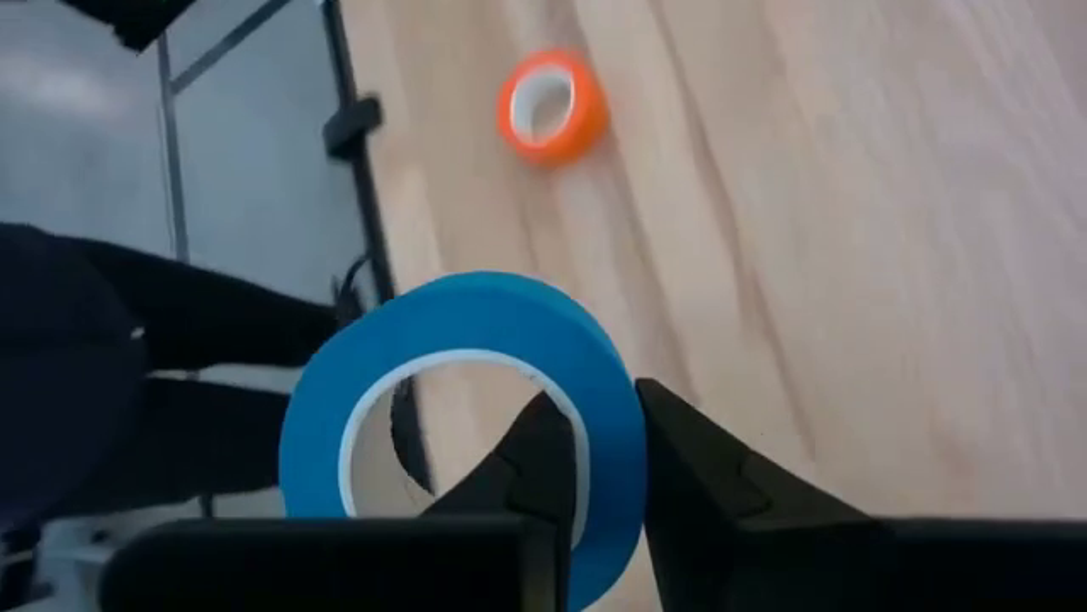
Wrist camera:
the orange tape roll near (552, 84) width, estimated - 6.0 cm.
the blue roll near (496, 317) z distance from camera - 8.9 cm.
